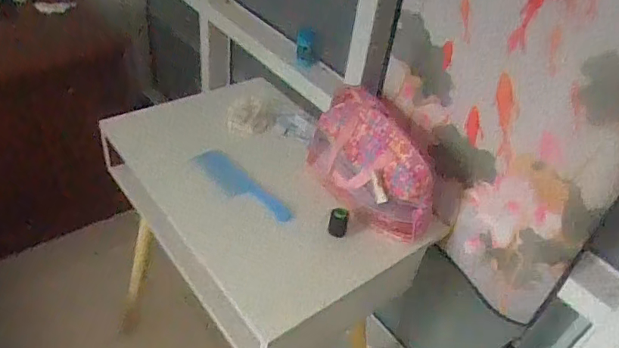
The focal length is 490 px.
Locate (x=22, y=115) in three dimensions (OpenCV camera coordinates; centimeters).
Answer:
(-104.4, -21.3, 177.5)

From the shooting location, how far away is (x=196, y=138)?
0.991 metres

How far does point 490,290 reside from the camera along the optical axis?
0.810 meters

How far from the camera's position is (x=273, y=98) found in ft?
3.408

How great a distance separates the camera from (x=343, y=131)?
0.820 m

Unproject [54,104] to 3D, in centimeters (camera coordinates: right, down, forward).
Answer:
(-93.5, -25.4, 179.2)

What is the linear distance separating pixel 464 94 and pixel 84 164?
1.704 metres

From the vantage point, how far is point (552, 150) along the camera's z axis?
0.654 meters

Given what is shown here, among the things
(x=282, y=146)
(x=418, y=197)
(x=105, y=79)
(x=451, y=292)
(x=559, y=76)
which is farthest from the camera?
(x=105, y=79)

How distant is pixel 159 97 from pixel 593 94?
6.251 feet

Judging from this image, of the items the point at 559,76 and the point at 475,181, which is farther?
the point at 475,181

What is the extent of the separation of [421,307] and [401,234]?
1.766 ft

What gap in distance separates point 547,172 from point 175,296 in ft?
2.937

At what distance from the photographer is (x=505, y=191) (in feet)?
2.447

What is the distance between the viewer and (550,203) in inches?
25.61

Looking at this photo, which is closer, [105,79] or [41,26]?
[41,26]

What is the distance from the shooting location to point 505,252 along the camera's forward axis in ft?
2.473

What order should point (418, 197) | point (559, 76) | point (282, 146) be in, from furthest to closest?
point (282, 146) → point (418, 197) → point (559, 76)

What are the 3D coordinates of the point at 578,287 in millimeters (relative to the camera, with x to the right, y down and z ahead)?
(393, 165, 713)

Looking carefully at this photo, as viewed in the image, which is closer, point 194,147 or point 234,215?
point 234,215

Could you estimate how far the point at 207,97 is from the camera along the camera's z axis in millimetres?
948

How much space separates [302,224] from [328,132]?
165 millimetres

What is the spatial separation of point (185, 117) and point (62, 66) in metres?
0.945
